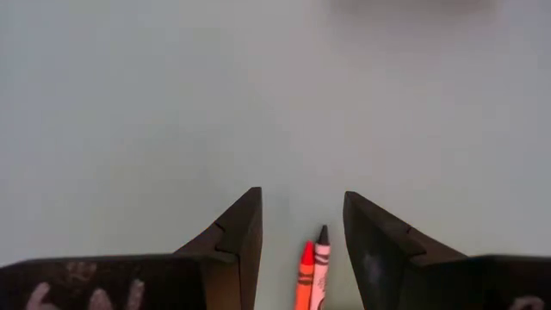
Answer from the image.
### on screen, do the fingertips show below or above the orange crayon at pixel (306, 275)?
Above

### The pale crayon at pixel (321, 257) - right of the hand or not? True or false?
True

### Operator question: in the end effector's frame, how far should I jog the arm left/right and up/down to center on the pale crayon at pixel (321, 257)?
14 mm to the right, then 55 mm down

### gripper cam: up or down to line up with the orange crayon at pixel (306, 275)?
Down

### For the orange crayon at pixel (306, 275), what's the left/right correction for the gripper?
5 mm to the right

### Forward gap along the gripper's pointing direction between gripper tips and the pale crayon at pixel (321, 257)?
34 mm

